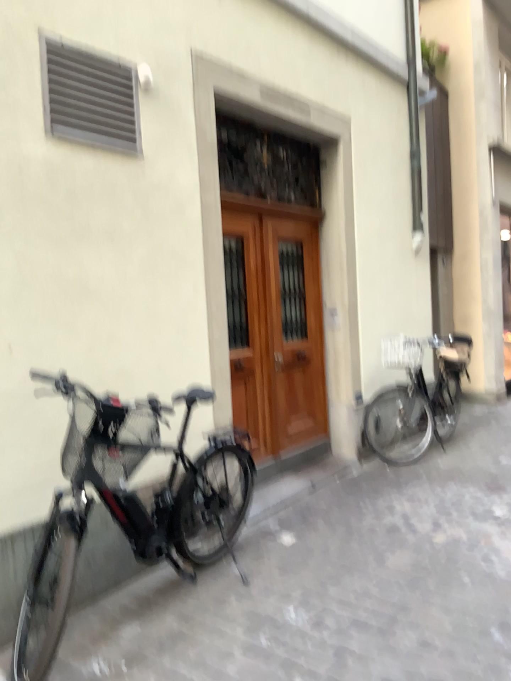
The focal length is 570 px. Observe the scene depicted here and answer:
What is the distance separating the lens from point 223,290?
151 inches

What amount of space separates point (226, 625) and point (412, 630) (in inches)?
33.3

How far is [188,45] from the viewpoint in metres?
3.52

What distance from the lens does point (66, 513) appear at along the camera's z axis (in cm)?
225

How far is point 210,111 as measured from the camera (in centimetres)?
372

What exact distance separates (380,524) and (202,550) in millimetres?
1201

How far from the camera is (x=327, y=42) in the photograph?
189 inches

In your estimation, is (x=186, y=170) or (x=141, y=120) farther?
(x=186, y=170)

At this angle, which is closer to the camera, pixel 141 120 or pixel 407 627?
pixel 407 627

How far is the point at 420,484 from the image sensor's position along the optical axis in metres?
4.56

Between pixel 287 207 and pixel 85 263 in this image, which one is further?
pixel 287 207

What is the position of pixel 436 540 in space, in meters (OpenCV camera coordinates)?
(1.10, 1.24, 3.52)

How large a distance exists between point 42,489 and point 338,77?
4.04 meters

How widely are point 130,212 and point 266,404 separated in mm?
2022

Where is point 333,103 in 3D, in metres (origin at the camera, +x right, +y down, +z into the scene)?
(0.64, -1.97, 4.83)

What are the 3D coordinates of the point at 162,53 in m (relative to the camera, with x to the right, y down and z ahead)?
(-0.55, -1.66, 3.34)

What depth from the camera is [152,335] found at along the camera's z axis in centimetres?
324

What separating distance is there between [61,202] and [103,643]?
6.72 feet

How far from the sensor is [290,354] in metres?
4.83

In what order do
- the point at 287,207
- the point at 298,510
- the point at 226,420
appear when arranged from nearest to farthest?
the point at 226,420 < the point at 298,510 < the point at 287,207

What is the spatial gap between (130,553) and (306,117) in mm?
3433

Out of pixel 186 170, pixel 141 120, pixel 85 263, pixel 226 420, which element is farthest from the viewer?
pixel 226 420

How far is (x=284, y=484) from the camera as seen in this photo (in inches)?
180
